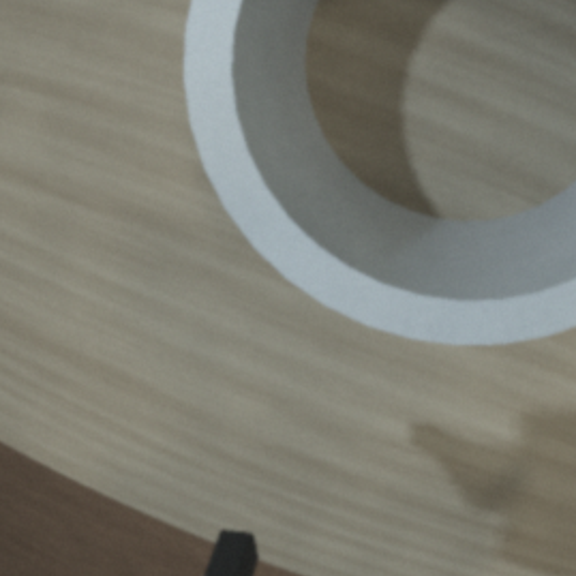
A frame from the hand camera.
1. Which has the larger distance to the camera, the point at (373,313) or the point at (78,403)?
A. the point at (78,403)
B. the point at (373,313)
A
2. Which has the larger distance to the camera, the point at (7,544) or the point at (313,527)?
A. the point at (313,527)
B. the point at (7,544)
B
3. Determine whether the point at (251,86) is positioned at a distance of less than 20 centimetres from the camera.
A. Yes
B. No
A
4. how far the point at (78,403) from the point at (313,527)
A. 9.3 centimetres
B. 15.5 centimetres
A
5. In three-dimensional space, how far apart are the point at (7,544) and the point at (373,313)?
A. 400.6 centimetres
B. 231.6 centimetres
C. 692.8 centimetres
B
